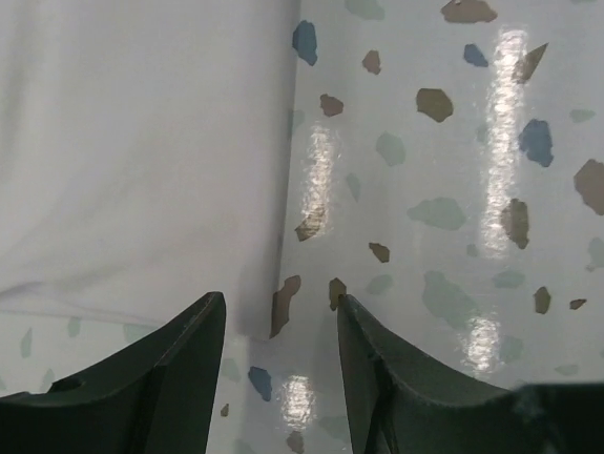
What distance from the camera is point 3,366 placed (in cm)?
20.1

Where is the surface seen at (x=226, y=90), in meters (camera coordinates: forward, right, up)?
(0.182, -0.034, 0.060)

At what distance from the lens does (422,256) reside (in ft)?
0.541

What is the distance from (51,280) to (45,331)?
2.5 cm

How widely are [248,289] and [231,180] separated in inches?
1.91

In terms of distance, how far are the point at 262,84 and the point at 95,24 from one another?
90mm

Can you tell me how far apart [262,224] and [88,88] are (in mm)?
108

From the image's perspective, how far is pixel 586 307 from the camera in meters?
0.153

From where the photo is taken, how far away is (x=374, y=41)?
17.1cm

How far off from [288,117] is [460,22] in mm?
79

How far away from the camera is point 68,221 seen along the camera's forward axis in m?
0.196

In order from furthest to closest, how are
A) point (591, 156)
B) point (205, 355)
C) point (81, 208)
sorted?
1. point (81, 208)
2. point (591, 156)
3. point (205, 355)

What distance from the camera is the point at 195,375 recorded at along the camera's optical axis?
10.5 cm

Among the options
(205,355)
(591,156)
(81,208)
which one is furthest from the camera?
(81,208)

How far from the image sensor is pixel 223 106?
0.182 metres

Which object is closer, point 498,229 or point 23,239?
point 498,229

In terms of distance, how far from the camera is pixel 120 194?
0.626ft

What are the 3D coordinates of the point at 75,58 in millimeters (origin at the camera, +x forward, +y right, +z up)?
(197, -109, 81)

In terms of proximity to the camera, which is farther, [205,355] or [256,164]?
[256,164]

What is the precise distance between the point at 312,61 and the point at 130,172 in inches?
3.80

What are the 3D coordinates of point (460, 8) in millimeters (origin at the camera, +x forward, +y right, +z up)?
(165, 64, 88)

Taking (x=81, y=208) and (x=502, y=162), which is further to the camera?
(x=81, y=208)

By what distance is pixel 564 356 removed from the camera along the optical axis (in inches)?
6.07
